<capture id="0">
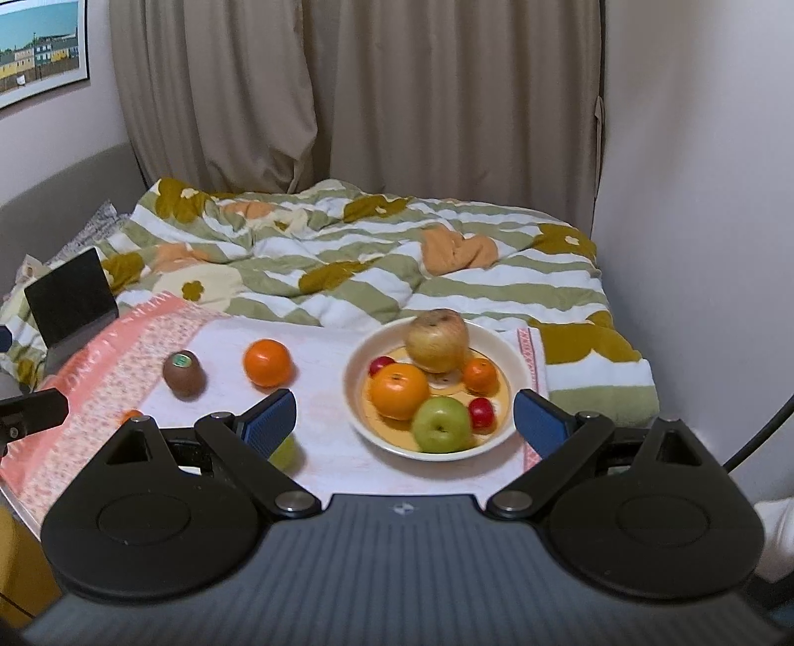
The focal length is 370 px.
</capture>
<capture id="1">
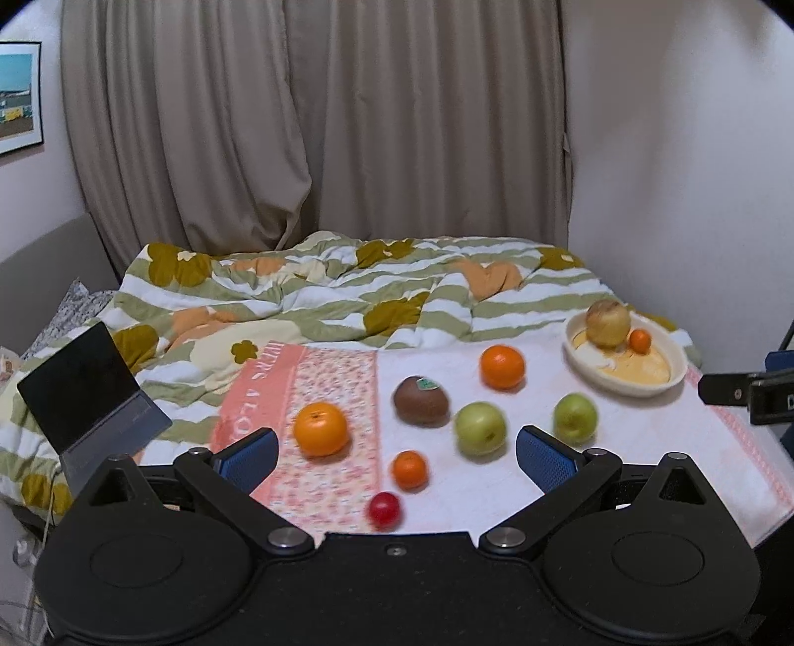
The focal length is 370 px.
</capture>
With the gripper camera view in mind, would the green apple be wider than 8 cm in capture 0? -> No.
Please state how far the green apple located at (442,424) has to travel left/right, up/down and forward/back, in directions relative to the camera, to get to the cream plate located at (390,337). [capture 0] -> 4.8 cm to the left, 6.4 cm up, 13.6 cm forward.
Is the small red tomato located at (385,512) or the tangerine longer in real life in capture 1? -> The tangerine.
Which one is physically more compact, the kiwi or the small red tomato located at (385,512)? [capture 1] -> The small red tomato.
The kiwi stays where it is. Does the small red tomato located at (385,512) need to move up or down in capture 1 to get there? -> Up.
